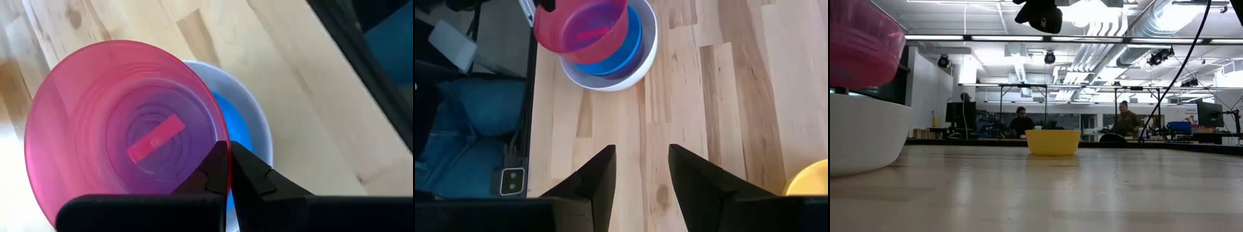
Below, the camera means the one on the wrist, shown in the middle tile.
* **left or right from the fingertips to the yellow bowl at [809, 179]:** Right.
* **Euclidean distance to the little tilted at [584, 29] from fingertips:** 232 millimeters.
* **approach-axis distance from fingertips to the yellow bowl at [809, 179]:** 109 millimeters.
